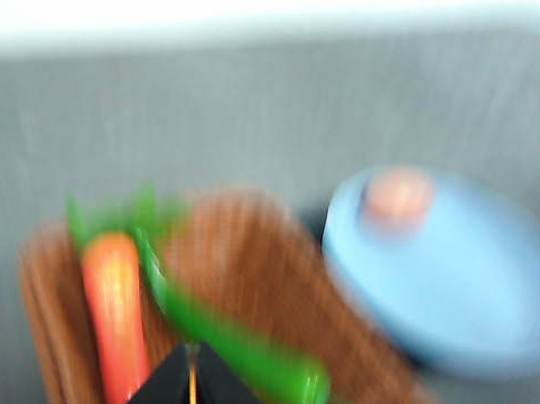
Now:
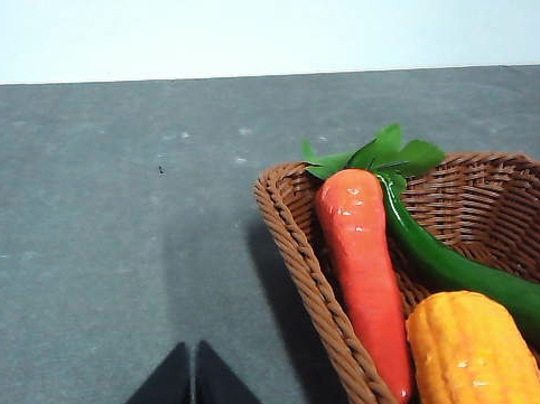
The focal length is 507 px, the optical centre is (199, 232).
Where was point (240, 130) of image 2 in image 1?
[27, 130]
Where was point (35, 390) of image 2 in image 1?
out of view
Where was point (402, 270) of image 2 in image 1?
[161, 316]
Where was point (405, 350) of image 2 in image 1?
out of view
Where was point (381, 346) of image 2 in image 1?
out of view
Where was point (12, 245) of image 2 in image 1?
out of view
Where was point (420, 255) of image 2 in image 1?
[171, 310]
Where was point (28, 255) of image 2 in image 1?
out of view
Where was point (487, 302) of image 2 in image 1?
hidden
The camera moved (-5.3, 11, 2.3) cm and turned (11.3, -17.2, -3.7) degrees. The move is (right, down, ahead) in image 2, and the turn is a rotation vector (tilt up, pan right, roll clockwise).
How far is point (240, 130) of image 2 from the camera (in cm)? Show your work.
In image 1: (27, 130)
Lens distortion: small
With the camera's turn undone = (27, 130) rotated by (-11.3, 17.2, 3.7) degrees = (191, 229)
Shift in y = 229 - 130 = 99 px
Pixels from centre = 229 - 232 = -3 px
Depth = (focal length * move down - pixels from centre * move ahead) / shift = (507 * 11 - (-3) * 2.3) / 99 = (5577 - (-6.9)) / 99 = 5583.9 / 99 = 56.4 cm
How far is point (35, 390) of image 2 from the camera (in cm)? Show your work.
In image 1: out of view, so can't triangulate
Depth: about 26.4 cm
